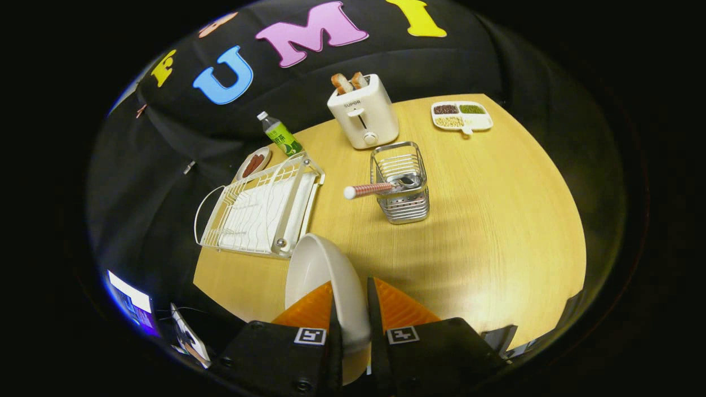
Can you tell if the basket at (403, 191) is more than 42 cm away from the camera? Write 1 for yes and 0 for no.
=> 0
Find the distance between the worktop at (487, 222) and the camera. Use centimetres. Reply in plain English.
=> Roughly 22.6 cm from the viewpoint.
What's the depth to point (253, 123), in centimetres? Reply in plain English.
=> 70.3 cm from the camera.
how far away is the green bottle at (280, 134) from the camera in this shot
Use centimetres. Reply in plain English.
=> 49.5 cm.
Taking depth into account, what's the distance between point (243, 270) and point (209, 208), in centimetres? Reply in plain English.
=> I'd say 72.6 cm.
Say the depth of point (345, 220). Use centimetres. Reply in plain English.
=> About 35.2 cm.
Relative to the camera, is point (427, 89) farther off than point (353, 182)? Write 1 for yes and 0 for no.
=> 1
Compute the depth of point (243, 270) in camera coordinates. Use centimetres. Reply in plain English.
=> Looks like 38.9 cm.
